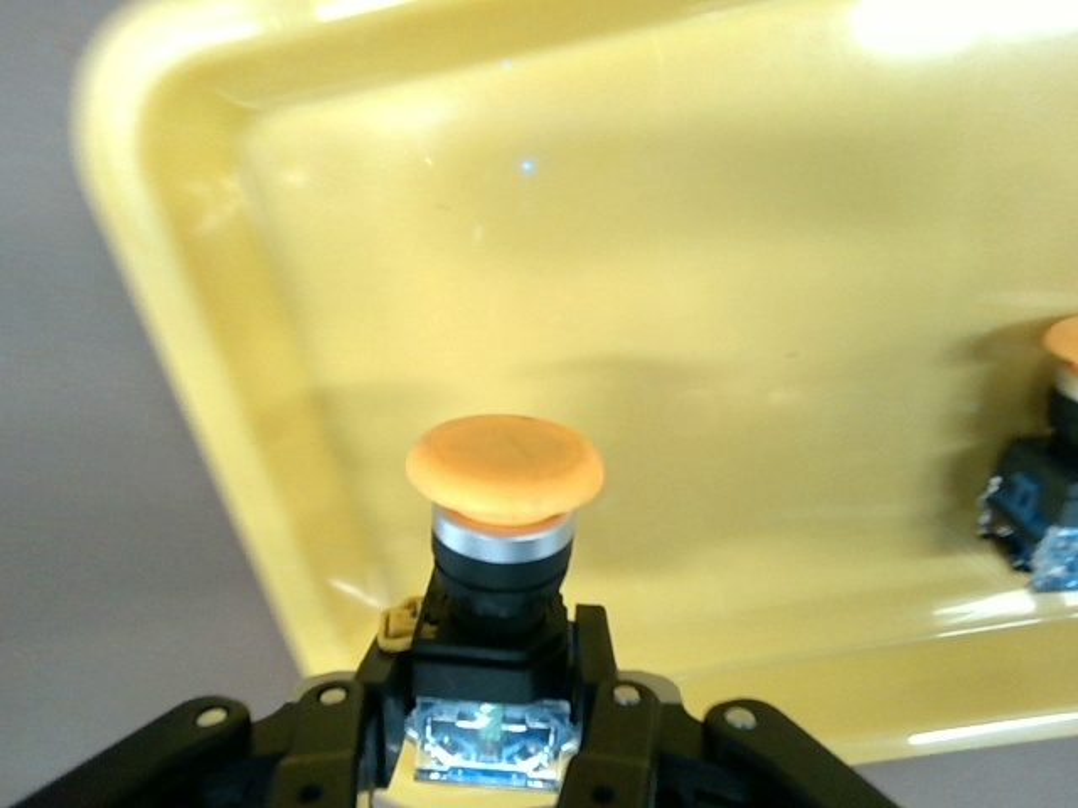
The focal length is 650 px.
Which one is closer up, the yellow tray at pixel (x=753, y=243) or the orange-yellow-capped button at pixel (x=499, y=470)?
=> orange-yellow-capped button
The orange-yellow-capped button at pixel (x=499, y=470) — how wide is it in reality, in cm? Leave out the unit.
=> 4
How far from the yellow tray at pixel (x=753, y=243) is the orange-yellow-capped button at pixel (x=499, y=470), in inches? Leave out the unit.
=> 4
